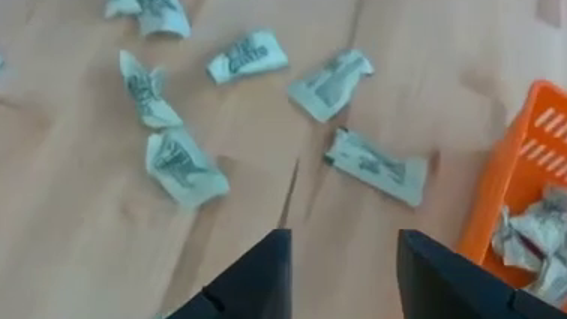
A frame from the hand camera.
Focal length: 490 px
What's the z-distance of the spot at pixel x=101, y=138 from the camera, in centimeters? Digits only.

26.8

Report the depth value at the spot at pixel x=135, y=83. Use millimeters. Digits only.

277

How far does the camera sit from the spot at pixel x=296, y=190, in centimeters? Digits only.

27.6

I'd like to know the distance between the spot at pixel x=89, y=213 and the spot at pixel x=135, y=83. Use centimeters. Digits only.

7.6

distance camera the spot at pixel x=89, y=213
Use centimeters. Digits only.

24.9

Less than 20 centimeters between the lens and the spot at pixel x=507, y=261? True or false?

false

